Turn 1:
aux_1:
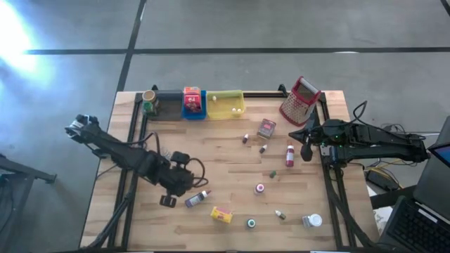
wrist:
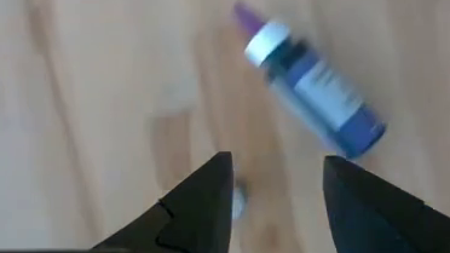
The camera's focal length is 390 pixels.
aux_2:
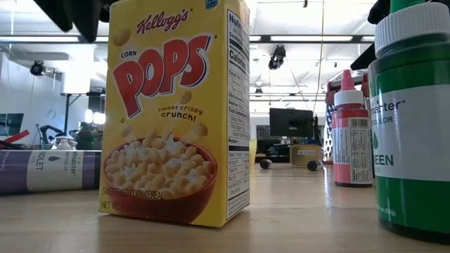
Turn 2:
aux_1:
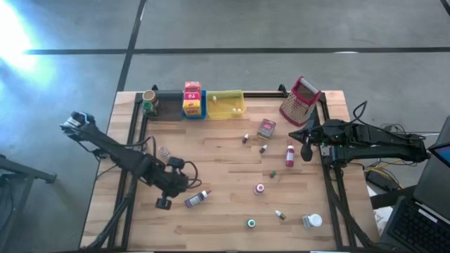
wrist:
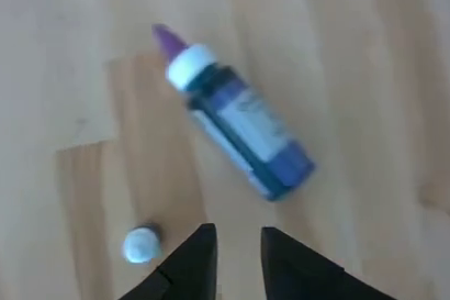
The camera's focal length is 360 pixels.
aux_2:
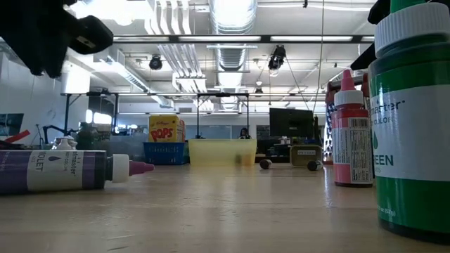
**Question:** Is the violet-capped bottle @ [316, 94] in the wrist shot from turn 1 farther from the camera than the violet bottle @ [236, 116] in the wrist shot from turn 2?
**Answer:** Yes

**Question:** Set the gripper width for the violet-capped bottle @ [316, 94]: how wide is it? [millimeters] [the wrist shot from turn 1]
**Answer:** ~33 mm

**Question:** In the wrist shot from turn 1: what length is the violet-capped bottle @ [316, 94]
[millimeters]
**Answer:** ~119 mm

